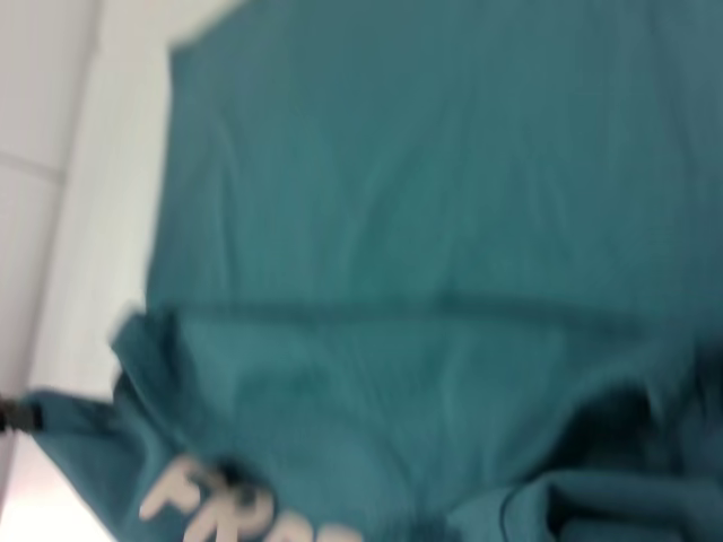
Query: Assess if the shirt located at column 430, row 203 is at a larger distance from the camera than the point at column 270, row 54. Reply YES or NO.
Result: NO
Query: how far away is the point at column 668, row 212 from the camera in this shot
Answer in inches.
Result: Relative to the camera, the point at column 668, row 212 sits at a depth of 10.2 in.
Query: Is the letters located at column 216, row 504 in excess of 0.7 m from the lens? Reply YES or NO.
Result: NO
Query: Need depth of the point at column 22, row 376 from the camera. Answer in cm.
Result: The range from the camera to the point at column 22, row 376 is 83.6 cm.
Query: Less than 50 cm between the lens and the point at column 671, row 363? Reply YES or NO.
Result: YES
